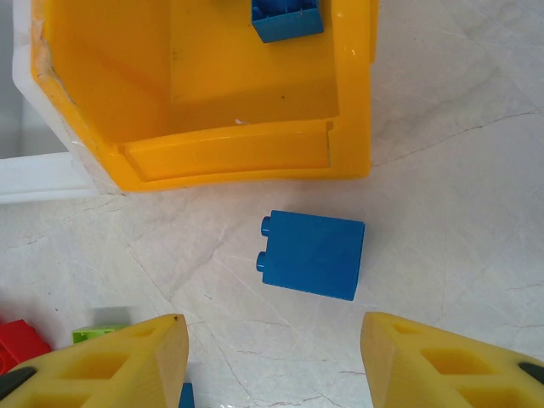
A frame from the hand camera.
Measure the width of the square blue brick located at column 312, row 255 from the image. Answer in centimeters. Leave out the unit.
3.9
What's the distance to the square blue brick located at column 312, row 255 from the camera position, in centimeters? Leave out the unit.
13.7
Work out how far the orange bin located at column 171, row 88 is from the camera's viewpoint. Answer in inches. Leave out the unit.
7.4
